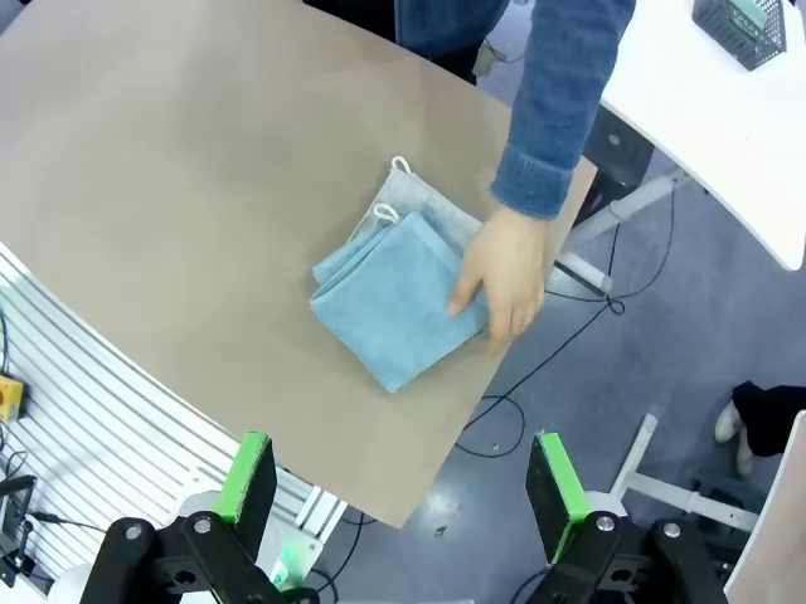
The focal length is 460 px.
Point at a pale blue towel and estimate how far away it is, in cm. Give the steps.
Location: (382, 296)
Edges: (355, 238), (443, 357)
Apparent span = √((443 - 355)² + (357 - 238)²) = 148 px
Actual span ≈ 17.6 cm
Depth = focal length × actual span / apparent span = 460 × 17.6 / 148 = 54.7 cm
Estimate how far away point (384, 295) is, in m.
0.530
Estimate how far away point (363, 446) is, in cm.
55.4
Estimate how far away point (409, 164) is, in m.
0.604
